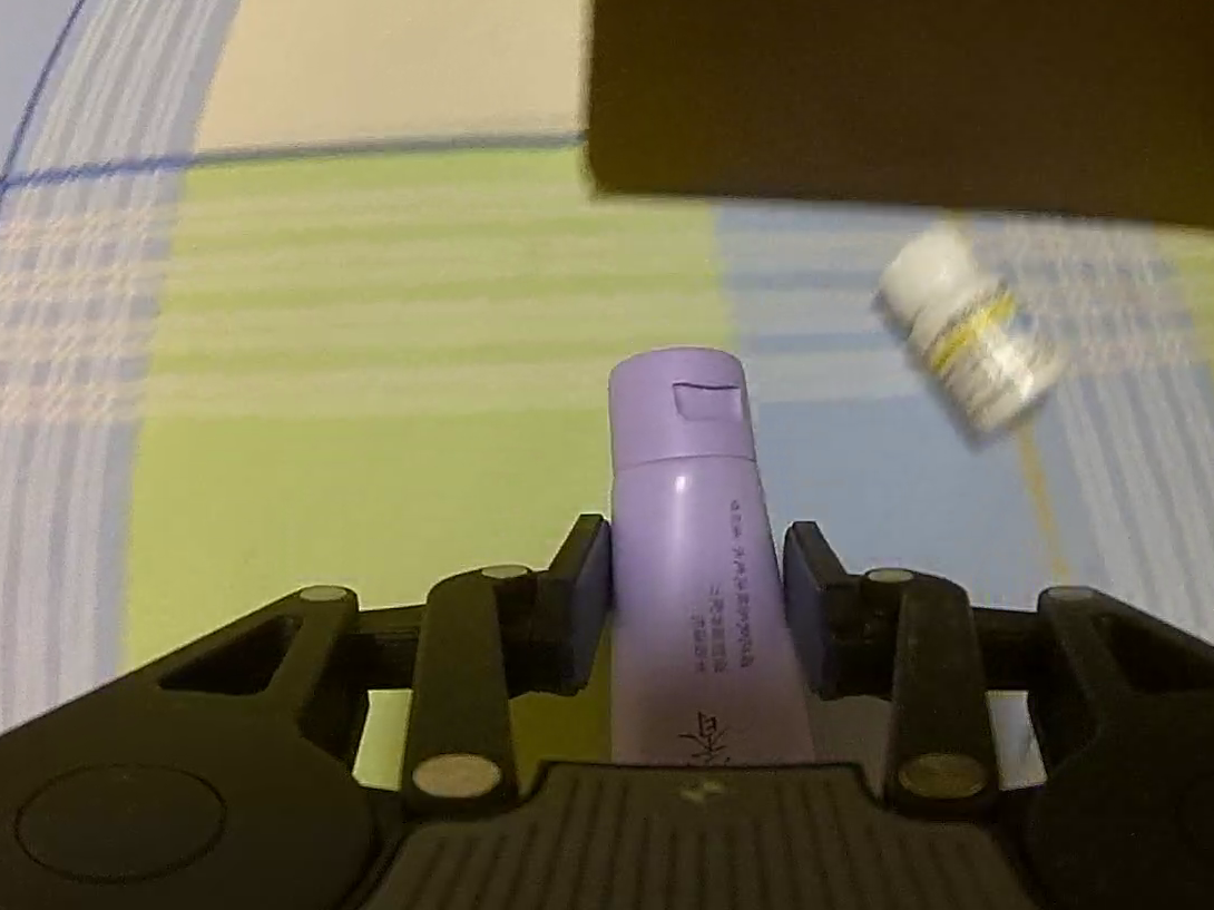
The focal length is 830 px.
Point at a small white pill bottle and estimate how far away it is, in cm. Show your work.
Pixel: (972, 343)
Edges: (901, 247), (1027, 411)
Apparent span = sqrt((1027 - 901)**2 + (411 - 247)**2) = 207 px
Physical span ~ 4.9 cm
Distance = focal length * physical span / apparent span = 830 * 4.9 / 207 = 19.6 cm
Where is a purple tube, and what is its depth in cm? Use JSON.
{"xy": [689, 521], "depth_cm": 13.8}
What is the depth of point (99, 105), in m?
0.204
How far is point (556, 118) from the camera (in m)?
0.223
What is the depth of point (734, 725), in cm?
12.0
